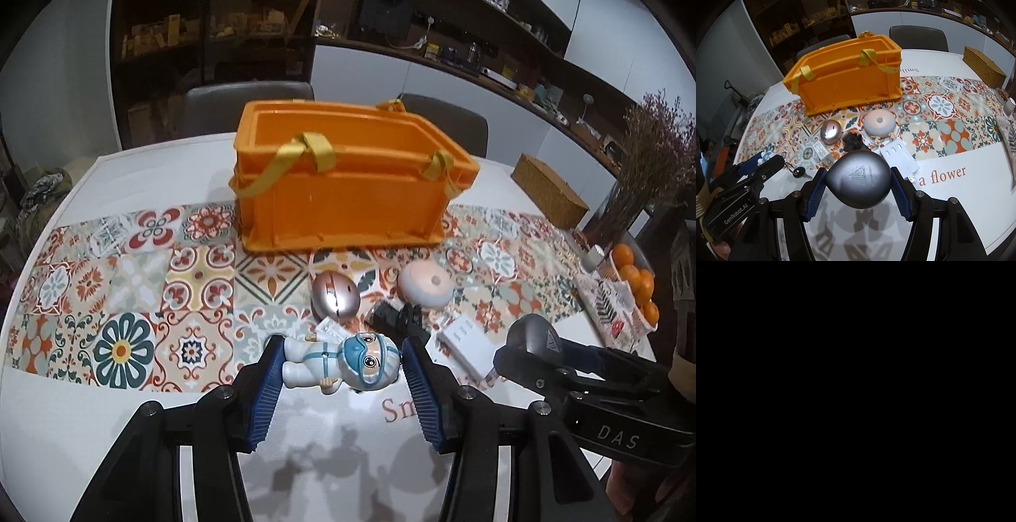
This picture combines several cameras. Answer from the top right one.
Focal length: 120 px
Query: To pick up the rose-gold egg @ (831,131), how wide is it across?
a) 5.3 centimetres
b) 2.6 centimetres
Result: a)
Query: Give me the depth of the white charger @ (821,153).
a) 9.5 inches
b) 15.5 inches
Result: a)
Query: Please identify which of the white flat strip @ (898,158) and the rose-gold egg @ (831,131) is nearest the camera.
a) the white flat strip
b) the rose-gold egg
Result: a)
